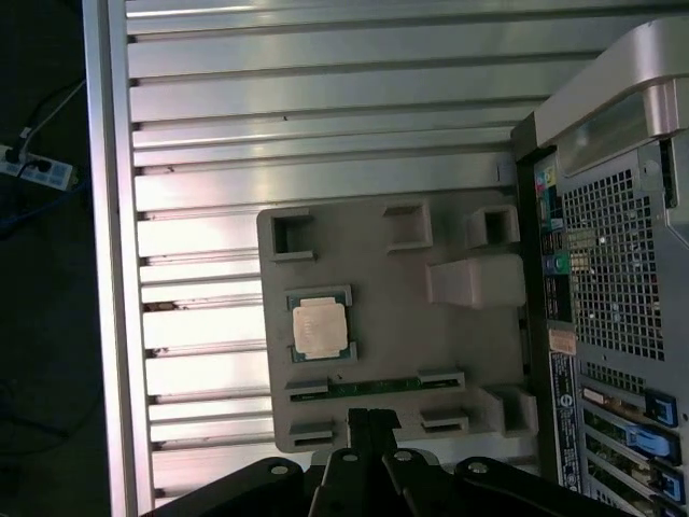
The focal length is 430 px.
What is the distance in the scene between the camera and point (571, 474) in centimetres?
35.3

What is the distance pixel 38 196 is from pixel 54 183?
0.060 metres

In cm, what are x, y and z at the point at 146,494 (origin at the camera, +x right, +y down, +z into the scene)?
(-16.7, 19.6, 35.9)

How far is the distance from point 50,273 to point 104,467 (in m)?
0.557

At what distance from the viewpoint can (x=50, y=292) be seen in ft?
3.821

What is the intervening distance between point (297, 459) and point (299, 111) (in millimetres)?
299

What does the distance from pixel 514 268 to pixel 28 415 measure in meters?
1.393

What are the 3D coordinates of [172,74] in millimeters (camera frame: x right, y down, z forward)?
(-151, -168, 375)

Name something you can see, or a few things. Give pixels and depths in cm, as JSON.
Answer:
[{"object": "tray", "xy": [377, 290], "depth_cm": 36.5}, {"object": "cpu", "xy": [320, 330], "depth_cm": 34.8}]

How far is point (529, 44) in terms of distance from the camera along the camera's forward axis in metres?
0.383

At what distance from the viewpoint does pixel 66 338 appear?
116.4 centimetres

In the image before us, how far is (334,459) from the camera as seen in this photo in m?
0.108

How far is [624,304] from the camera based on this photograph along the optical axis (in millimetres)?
259

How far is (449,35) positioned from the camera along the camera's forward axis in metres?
0.382

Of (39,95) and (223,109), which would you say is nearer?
(223,109)

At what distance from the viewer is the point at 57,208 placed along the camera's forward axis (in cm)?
117.2

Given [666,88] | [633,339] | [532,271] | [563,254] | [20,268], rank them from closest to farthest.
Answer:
[666,88]
[633,339]
[563,254]
[532,271]
[20,268]

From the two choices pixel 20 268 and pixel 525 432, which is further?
pixel 20 268
